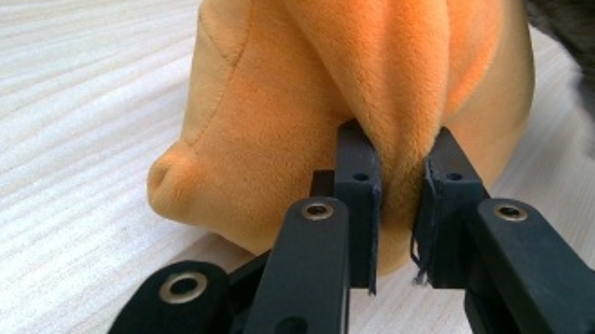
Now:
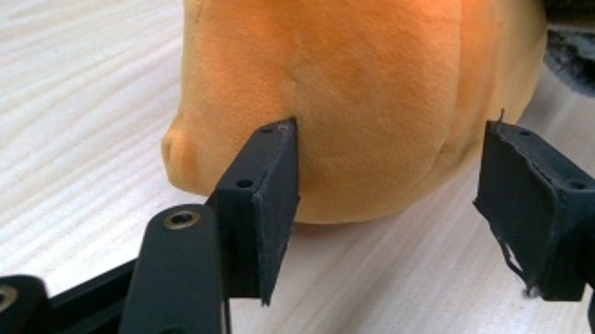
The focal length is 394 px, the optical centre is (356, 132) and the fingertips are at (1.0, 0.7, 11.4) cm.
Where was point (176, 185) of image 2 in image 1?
[158, 211]
